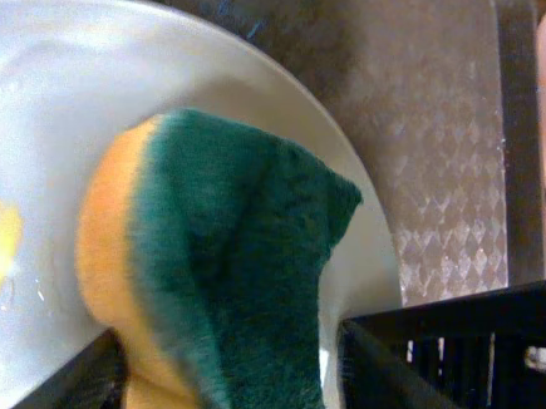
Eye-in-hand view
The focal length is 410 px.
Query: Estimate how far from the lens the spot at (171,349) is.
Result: About 9.2 cm
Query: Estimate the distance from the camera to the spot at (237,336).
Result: About 10.2 cm
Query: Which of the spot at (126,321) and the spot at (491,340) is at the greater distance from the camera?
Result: The spot at (491,340)
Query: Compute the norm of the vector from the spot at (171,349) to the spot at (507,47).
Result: About 27.4 cm
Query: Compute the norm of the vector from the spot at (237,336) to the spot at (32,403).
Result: About 5.1 cm
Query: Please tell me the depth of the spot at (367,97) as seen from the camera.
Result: About 17.9 cm
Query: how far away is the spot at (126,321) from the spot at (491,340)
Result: About 10.3 cm
